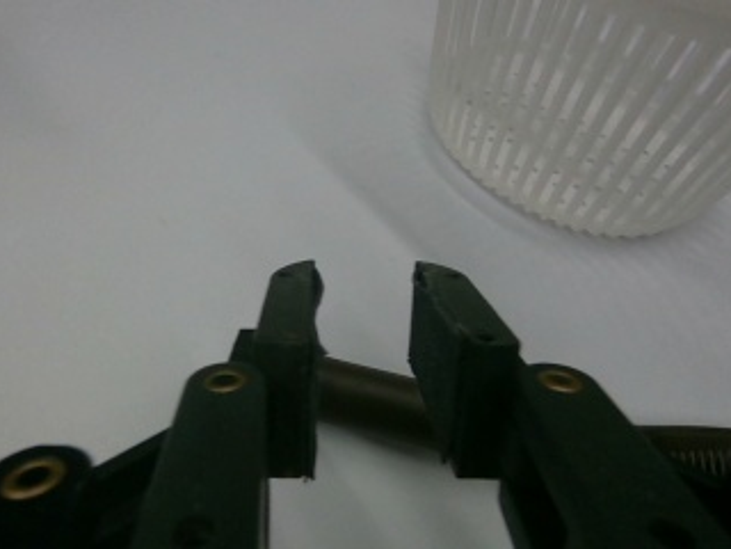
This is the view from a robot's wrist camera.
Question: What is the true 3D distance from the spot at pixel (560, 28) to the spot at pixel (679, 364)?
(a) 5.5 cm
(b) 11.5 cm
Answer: (b)

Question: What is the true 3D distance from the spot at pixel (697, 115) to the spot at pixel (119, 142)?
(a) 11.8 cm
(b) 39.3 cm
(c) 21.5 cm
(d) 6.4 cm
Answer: (c)

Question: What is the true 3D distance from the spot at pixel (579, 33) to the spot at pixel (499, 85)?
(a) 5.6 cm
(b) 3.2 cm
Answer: (b)

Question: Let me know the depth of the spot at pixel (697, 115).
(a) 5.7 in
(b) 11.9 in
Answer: (a)

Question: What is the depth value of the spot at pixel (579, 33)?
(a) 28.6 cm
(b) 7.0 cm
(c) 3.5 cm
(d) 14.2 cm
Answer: (d)

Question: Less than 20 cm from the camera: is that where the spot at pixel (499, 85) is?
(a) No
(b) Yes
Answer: (b)

